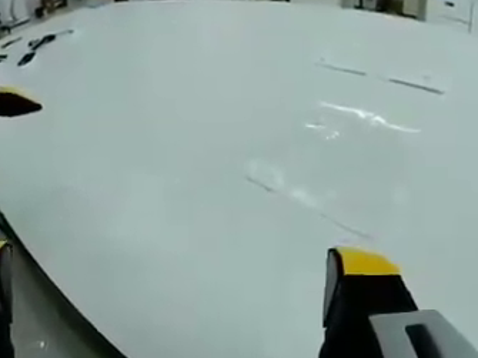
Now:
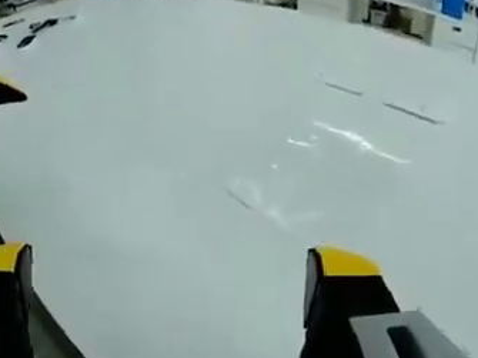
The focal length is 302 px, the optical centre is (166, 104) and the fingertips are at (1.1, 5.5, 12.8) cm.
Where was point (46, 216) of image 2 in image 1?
[70, 223]
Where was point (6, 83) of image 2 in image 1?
[19, 94]
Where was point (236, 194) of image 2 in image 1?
[255, 179]
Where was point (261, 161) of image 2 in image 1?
[275, 147]
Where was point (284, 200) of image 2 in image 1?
[304, 180]
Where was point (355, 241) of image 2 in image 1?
[377, 213]
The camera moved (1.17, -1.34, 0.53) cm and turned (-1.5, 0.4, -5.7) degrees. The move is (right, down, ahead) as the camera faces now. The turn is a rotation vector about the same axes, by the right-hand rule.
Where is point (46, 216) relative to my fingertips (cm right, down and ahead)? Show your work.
Same point in image 1: (70, 223)
Lens distortion: too large to triangulate
Depth ~ 29.2 cm
Right of the camera ~ -12.9 cm
Down from the camera ~ 12.1 cm
From the fingertips = (right, down, depth) - fingertips = (-12.9, 12.1, 29.2) - (1.1, 5.5, 12.8) = (-14.0, 6.6, 16.4) cm
Would the fingertips close on that exact spot? no
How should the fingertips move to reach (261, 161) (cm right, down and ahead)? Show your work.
Same point in image 1: (275, 147)
Lens distortion: small
Corrected for the turn = (275, 147) rotated by (1.5, -0.4, 5.7) degrees = (268, 149)
Disparity in y = 149 - 161 = -12 px
Pixels from centre = 149 - 104 = 45 px
Depth = (focal length * move down - pixels from centre * move ahead) / disparity = (302 * (-1.34) - 45 * 0.53) / (-12) = (-404.68 - 23.85) / (-12) = -428.53 / (-12) = 35.7 cm
Right of the camera ~ 11.9 cm
Down from the camera ~ 7.1 cm
From the fingertips = (right, down, depth) - fingertips = (11.9, 7.1, 35.7) - (1.1, 5.5, 12.8) = (10.8, 1.6, 22.9) cm
Would the fingertips close on that exact spot? no
